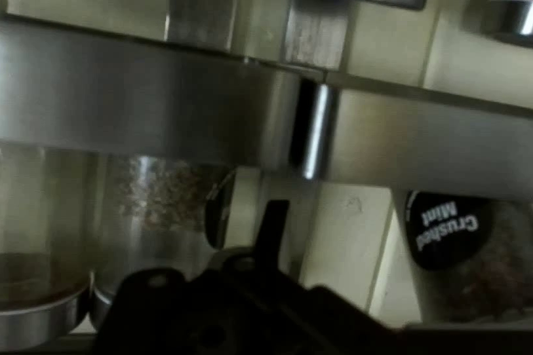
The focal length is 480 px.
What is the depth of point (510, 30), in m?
0.18
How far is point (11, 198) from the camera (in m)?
0.14
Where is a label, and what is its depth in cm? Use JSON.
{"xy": [446, 219], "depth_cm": 14.4}
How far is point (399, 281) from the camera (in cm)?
24.3
